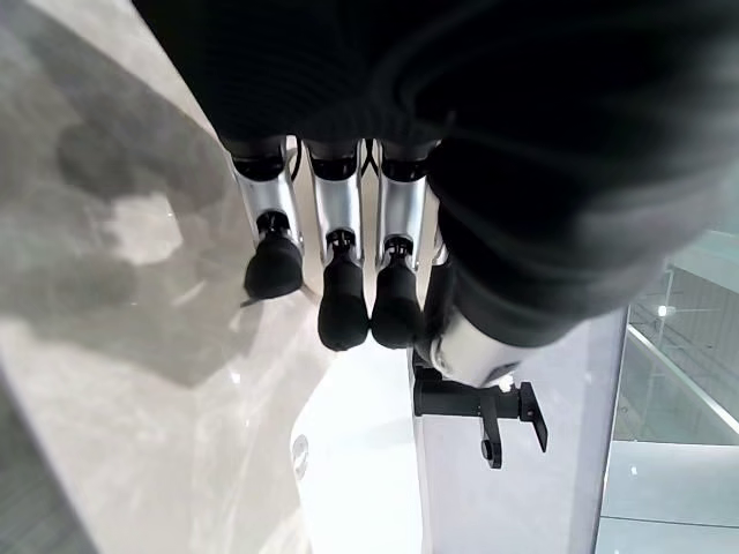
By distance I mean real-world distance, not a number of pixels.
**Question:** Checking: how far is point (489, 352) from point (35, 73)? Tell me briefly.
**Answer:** Somewhere around 5.7 inches.

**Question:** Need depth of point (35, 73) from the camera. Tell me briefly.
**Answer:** I'd say 3.8 inches.

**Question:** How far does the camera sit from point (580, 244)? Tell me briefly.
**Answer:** Looks like 2.4 inches.

